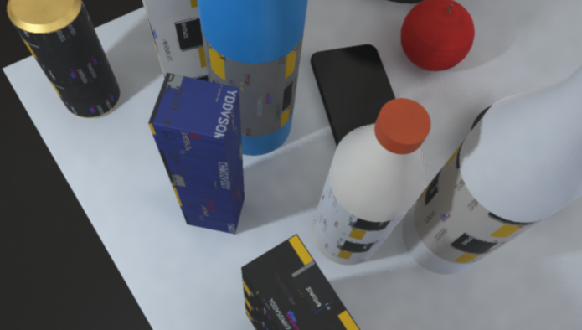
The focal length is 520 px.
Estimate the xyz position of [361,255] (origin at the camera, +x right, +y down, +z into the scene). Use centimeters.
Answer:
(5.9, 7.6, 43.2)

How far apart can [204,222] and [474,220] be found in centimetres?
22.6

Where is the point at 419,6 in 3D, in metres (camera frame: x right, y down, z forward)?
(0.131, -0.161, 0.518)

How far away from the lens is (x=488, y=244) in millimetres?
377

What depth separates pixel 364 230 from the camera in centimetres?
37.0

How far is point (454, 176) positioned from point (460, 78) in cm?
24.1

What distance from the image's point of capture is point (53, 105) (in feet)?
1.679

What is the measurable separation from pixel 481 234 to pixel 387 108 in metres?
0.133

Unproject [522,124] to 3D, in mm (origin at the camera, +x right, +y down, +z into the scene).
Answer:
(130, -23, 284)

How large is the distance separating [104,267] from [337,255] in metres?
1.036

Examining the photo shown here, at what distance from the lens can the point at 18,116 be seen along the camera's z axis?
4.874ft

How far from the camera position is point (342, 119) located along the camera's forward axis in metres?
0.516

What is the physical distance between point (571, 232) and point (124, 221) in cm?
42.2

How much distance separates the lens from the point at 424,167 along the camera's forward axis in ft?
1.101

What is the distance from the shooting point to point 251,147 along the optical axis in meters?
0.487

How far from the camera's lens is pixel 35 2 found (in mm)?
396

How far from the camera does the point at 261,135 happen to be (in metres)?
0.466
